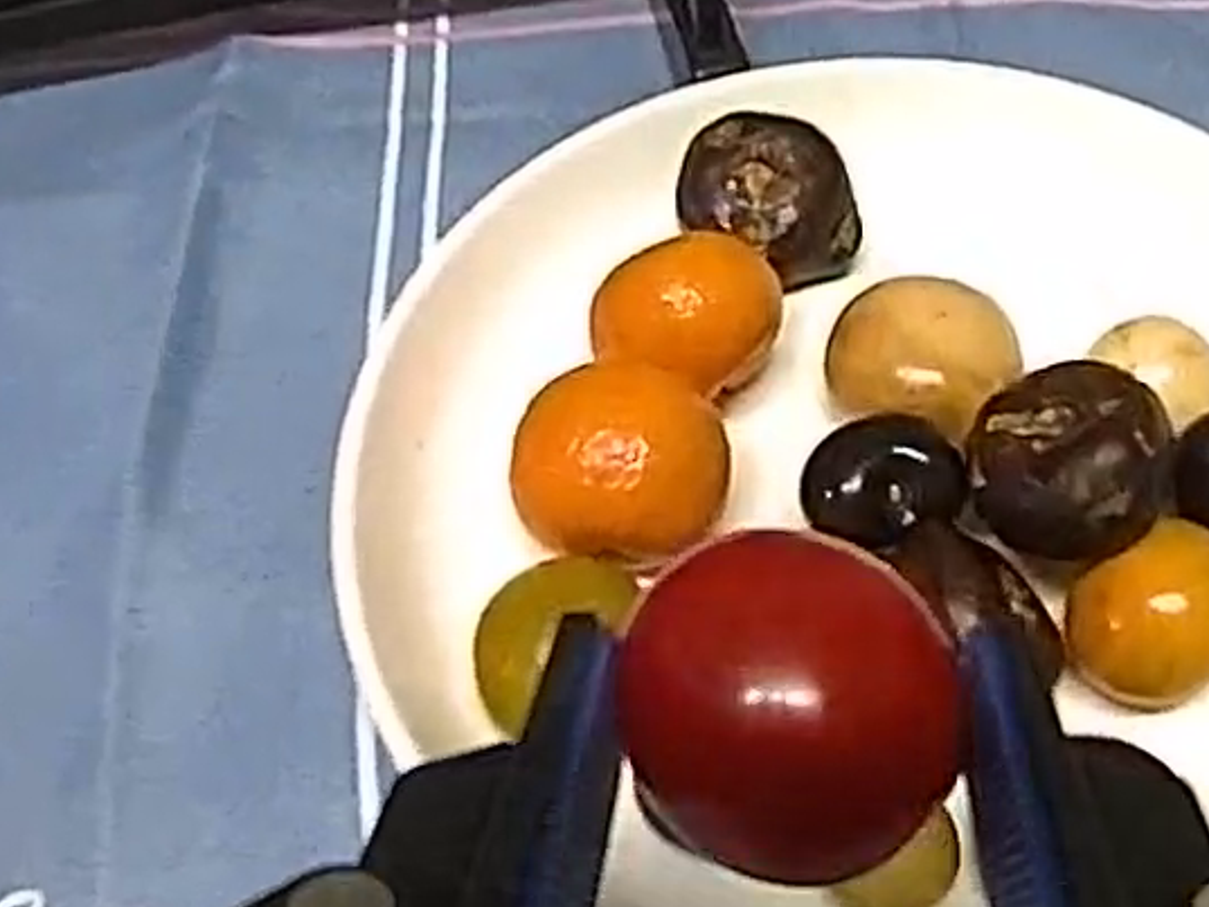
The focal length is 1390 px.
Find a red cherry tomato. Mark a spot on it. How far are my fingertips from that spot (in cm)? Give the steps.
Where the fingertips would meet: pixel (780, 655), depth ≈ 13.1 cm
Red cherry tomato: pixel (780, 692), depth ≈ 10.9 cm
Ahead = object depth - fingertip depth = 10.9 - 13.1 = -2.2 cm
Right of the fingertips ≈ 0.0 cm
Down from the fingertips ≈ -0.3 cm
Distance = √(ahead² + right² + down²) = √((-2.2)² + 0.0² + (-0.3)²) = 2.2 cm
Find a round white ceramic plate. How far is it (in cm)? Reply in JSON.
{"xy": [1079, 203], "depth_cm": 35.9}
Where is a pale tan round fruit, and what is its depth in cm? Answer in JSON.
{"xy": [1153, 345], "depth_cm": 30.0}
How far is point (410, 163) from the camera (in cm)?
38.9
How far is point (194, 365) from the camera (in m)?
0.329
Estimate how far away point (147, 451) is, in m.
0.310
